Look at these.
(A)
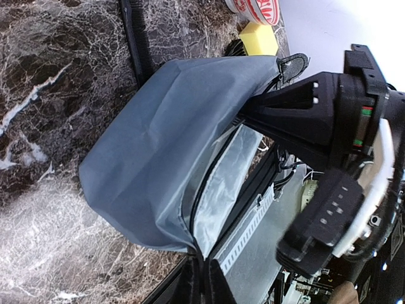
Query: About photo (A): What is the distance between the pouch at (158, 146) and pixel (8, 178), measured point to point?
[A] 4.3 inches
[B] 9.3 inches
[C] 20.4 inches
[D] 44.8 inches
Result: A
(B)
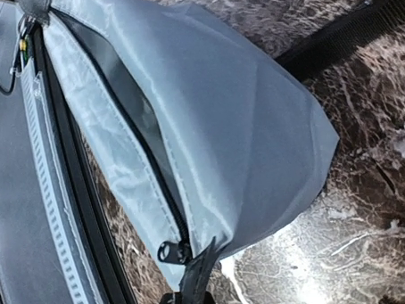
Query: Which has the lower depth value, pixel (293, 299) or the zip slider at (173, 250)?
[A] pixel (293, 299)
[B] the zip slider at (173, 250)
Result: B
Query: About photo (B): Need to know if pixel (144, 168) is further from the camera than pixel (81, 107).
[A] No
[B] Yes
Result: A
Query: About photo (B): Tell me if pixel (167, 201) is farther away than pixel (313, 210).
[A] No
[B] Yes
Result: A
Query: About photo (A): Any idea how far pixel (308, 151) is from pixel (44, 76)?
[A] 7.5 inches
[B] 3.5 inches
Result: A
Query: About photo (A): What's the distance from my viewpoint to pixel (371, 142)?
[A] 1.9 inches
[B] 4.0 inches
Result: B
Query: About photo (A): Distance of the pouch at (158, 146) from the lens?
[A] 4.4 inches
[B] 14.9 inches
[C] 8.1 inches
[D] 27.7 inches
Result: A
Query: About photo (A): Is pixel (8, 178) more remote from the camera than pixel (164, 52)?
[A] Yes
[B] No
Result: B
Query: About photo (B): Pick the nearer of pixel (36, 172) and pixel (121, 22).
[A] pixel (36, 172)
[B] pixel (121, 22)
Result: B
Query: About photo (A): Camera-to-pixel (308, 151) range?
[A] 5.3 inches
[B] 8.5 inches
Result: A
